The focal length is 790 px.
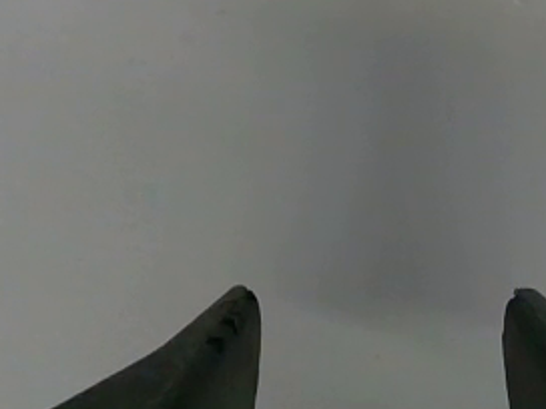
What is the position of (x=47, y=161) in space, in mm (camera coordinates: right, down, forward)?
(-79, -16, 295)

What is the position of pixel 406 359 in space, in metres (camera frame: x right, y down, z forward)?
(0.045, 0.052, 0.261)

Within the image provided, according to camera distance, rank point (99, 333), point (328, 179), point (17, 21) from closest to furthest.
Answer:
point (328, 179) → point (17, 21) → point (99, 333)

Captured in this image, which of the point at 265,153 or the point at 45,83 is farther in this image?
the point at 45,83

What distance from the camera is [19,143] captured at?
0.977 feet

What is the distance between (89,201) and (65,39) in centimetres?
5.7

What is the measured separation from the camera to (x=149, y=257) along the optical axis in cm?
28.9

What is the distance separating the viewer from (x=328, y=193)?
0.26 meters

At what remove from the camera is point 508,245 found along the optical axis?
237 millimetres

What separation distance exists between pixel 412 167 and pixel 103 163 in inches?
4.35

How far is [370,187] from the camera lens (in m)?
0.25

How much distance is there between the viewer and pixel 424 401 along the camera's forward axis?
0.26 m

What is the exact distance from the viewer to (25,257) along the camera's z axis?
0.31 meters

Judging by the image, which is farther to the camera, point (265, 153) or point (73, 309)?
point (73, 309)

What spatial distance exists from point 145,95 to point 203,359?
0.585ft

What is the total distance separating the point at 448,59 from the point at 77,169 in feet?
0.45

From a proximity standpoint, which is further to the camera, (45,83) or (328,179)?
(45,83)

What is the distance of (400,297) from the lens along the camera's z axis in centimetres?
25.6

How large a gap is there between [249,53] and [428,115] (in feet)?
0.20

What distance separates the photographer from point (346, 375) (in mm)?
272

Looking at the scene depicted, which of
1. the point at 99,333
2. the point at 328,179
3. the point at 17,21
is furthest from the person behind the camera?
the point at 99,333

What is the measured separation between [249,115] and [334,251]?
0.05 metres

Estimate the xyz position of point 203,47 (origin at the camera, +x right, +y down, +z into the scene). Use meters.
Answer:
(-0.022, -0.051, 0.259)
